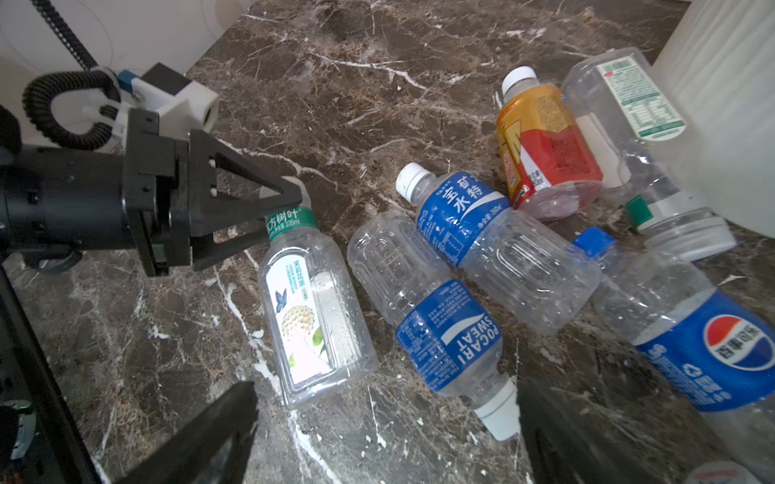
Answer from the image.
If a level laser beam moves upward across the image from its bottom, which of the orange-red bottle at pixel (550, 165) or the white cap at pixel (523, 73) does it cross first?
the orange-red bottle
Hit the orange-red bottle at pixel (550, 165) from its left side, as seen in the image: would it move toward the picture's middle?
no
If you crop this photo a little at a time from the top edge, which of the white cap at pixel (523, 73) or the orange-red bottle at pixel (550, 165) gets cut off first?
the white cap
